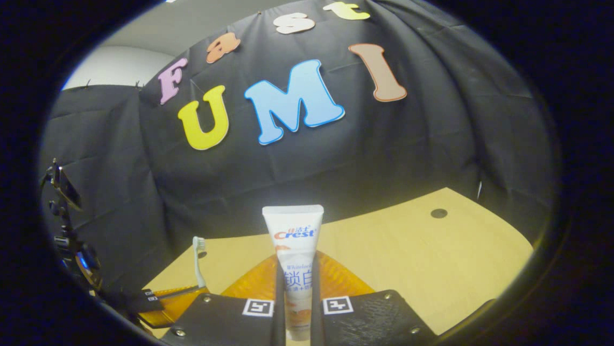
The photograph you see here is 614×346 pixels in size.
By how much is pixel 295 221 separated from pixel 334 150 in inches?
19.52

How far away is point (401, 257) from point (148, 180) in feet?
3.954

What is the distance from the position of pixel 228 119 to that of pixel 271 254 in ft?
1.953

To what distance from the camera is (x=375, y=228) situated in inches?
17.41

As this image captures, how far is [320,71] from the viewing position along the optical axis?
54.8 centimetres

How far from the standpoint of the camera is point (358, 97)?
54.4 centimetres

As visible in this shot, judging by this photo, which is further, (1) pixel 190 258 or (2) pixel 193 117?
(2) pixel 193 117

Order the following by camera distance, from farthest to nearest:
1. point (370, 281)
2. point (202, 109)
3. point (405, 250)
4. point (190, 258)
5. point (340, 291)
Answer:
point (202, 109) → point (190, 258) → point (405, 250) → point (370, 281) → point (340, 291)

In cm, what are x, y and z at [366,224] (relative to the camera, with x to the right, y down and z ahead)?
(18.0, 17.3, 47.7)

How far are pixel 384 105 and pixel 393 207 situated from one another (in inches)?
16.01

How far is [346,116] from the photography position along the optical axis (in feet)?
1.847

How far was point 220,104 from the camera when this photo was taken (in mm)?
632

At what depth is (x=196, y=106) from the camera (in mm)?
645

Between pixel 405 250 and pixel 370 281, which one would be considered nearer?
pixel 370 281

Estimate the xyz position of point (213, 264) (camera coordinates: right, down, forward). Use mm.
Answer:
(-290, 322, 408)

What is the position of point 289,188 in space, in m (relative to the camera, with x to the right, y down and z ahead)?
(-0.066, 0.064, 0.635)

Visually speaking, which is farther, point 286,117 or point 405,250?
point 286,117

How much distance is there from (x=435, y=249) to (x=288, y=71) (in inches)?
31.48

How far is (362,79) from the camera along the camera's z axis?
52.6 cm

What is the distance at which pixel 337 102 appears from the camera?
55.8 cm

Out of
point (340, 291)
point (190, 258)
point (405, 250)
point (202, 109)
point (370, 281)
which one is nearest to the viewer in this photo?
point (340, 291)

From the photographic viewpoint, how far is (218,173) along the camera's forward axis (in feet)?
2.167

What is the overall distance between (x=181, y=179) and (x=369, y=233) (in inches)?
33.51
